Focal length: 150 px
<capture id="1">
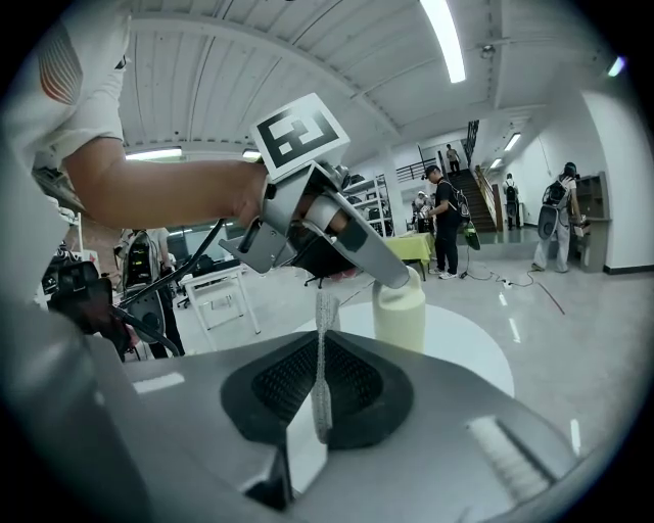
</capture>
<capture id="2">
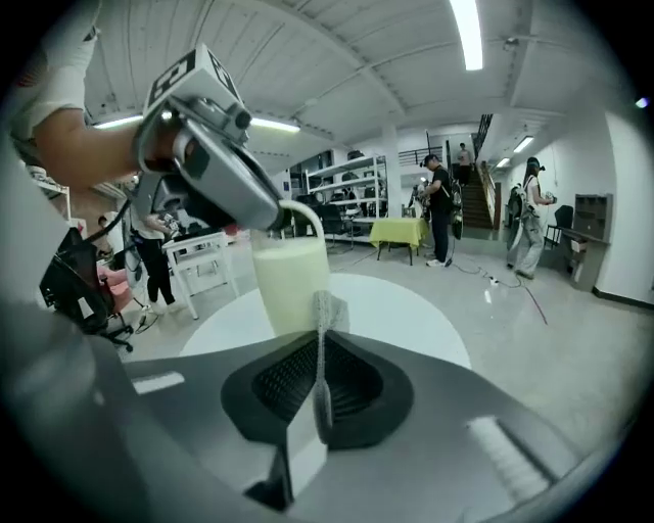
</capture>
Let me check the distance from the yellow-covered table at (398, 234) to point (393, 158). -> 1.98 m
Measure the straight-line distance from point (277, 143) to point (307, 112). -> 1.57 m
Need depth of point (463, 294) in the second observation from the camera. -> 1.25 m
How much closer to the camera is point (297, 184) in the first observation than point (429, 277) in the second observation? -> 1.60 m
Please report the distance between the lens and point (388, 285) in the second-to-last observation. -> 0.13 m
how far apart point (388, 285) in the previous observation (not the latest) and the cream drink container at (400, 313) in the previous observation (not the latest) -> 0.04 m
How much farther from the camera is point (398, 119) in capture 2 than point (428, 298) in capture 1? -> 0.90 m
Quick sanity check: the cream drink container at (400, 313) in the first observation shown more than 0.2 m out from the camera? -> No
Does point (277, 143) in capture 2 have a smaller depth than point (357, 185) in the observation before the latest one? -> No
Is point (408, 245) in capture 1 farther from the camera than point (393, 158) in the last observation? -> No
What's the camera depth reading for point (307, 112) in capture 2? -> 2.49 m
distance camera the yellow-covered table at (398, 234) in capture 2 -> 2.09 m
